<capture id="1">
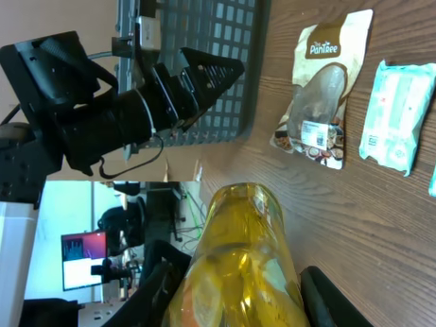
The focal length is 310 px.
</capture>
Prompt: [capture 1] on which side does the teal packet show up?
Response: right

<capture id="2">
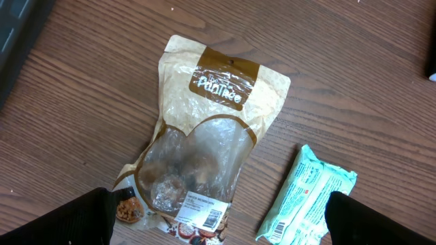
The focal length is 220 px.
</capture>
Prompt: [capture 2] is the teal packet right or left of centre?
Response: right

